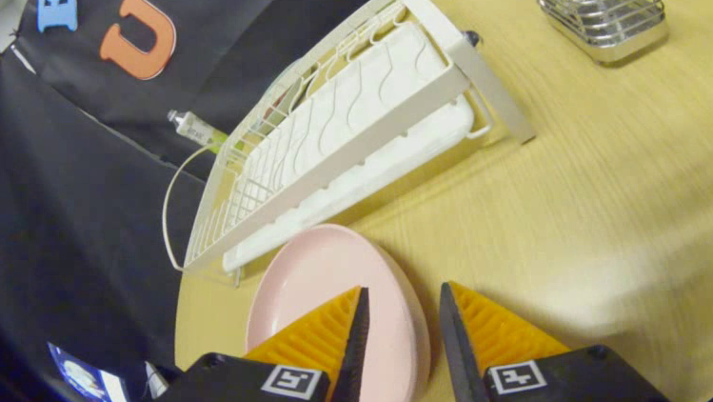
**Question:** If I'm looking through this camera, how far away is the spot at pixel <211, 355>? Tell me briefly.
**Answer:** Roughly 8 cm.

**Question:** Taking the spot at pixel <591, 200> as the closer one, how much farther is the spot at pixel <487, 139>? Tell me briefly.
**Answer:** About 7 cm further away.

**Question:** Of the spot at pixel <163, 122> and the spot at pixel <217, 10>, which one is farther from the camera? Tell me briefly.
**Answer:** the spot at pixel <163, 122>

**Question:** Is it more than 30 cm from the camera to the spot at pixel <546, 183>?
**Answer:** No.

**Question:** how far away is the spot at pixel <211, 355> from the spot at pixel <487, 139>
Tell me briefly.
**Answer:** Somewhere around 21 cm.

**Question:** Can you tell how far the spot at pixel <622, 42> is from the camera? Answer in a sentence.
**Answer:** The spot at pixel <622, 42> sits about 11 cm away.

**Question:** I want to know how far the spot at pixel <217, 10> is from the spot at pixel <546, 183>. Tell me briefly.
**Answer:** Somewhere around 87 cm.

